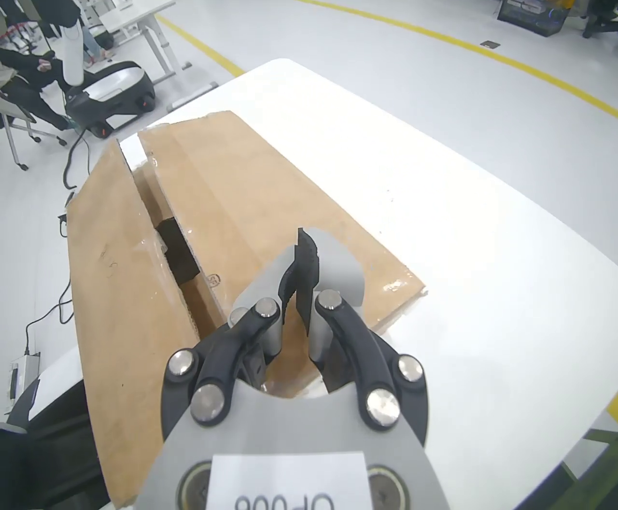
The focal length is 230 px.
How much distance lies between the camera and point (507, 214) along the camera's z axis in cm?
32.2

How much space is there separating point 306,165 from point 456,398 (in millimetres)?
423

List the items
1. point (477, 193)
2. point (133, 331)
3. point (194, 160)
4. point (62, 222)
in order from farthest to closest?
1. point (62, 222)
2. point (477, 193)
3. point (194, 160)
4. point (133, 331)

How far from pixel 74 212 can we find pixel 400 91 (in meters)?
1.840

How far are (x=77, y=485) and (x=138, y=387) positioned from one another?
0.714 metres

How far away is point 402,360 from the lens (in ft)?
0.229

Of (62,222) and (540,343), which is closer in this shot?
(540,343)

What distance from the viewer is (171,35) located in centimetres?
288.4

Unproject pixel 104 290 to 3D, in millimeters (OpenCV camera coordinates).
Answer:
(-159, 34, 188)

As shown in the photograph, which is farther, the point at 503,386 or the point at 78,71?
the point at 78,71

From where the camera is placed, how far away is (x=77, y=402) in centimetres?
59.5

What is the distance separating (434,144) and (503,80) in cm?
169.7

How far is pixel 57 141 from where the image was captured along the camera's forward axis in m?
2.043

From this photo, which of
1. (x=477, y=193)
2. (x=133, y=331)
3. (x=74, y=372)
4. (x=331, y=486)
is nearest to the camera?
(x=331, y=486)

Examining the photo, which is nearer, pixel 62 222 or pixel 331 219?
pixel 331 219

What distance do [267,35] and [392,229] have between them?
115.63 inches

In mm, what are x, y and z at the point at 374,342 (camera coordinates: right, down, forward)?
(24, 29, 73)

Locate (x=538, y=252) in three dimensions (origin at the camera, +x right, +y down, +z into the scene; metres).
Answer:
(0.331, 0.003, 0.290)

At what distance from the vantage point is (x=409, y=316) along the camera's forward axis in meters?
0.294

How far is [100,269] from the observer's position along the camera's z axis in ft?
0.653

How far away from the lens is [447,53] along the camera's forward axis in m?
1.573

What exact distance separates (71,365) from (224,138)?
81.8 cm

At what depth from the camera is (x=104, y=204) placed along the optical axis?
227 mm
